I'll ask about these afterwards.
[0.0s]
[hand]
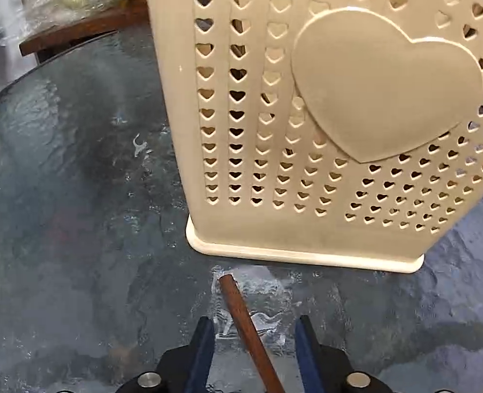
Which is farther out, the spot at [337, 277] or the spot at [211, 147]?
The spot at [337, 277] is further.

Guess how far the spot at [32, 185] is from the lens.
I'd estimate 0.186 metres.

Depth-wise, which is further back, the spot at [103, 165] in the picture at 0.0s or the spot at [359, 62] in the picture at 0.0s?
the spot at [103, 165] in the picture at 0.0s

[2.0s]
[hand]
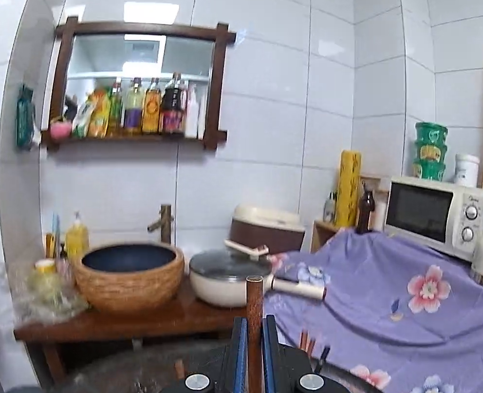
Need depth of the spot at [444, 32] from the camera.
Roughly 1.135 metres.

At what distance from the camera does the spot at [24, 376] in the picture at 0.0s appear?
The camera is 0.101 metres from the spot at [24, 376] in the picture at 0.0s.

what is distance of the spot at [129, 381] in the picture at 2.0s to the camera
The depth is 0.534 metres.

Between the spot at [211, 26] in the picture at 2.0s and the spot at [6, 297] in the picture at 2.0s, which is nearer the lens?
The spot at [6, 297] in the picture at 2.0s, by the look of it.

